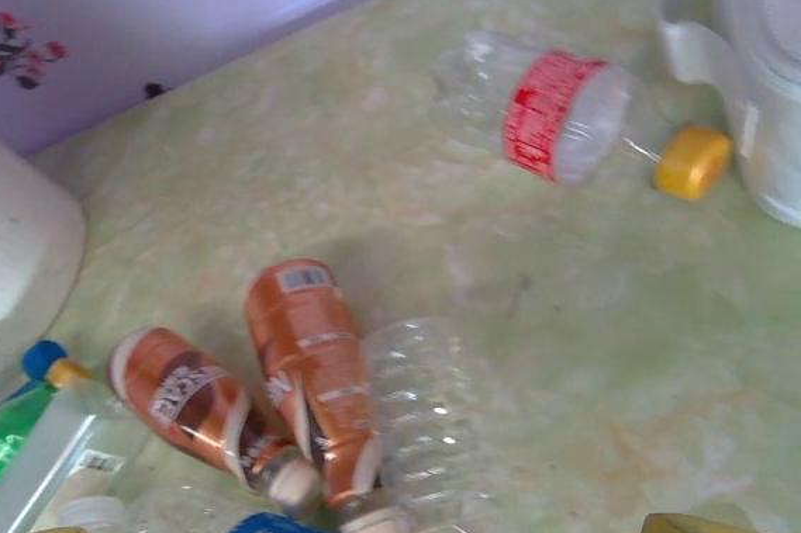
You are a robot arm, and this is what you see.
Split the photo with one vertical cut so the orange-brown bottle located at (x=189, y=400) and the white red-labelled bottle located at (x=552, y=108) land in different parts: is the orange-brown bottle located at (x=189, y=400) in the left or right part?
Left.
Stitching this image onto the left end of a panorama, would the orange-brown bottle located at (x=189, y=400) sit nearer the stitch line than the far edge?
No.
